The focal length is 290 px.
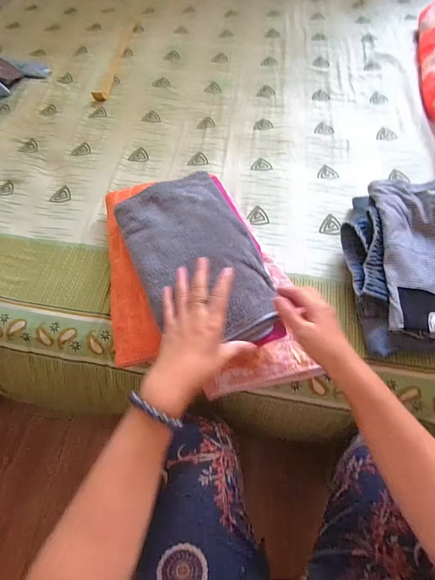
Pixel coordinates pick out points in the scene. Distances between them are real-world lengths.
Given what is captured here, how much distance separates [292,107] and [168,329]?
2.305ft

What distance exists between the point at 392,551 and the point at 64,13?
5.285ft

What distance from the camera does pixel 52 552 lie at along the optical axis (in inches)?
10.35

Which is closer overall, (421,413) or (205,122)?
(421,413)

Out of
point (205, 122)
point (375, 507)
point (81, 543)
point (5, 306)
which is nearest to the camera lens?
point (81, 543)

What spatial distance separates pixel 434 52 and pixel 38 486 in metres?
1.627

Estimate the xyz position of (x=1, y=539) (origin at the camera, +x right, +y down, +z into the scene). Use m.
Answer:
(-0.597, 0.688, 0.810)

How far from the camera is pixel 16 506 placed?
0.843 metres

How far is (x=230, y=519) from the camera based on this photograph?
38.3cm

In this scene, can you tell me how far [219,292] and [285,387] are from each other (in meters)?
0.234

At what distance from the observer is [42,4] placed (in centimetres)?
103.3

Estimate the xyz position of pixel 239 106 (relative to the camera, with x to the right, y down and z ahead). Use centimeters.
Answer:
(5.9, -48.2, 76.9)

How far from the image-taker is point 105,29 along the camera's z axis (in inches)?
37.82

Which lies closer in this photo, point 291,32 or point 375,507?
point 375,507

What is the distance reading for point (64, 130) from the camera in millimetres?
748

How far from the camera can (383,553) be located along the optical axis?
0.360m

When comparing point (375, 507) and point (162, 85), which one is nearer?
point (375, 507)

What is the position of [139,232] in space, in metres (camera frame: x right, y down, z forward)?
(-0.129, -0.097, 0.488)

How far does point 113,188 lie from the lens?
25.75 inches

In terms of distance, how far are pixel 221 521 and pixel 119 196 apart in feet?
1.831

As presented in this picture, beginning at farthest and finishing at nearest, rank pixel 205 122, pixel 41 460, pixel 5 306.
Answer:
pixel 41 460 → pixel 205 122 → pixel 5 306

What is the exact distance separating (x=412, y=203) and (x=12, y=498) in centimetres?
125.7

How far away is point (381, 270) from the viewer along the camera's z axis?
1.627ft
